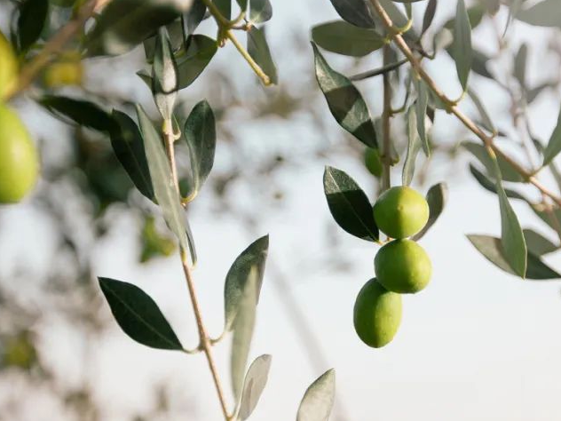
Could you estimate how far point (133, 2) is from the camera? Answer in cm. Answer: 24.9 centimetres
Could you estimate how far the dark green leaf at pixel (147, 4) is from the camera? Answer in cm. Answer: 24.9 centimetres
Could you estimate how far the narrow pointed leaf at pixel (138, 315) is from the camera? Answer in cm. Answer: 31.9 centimetres
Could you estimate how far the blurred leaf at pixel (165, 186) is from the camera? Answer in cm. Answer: 27.7 centimetres
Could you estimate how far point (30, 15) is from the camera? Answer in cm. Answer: 25.5 centimetres
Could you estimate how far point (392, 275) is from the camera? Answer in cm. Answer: 35.9 centimetres
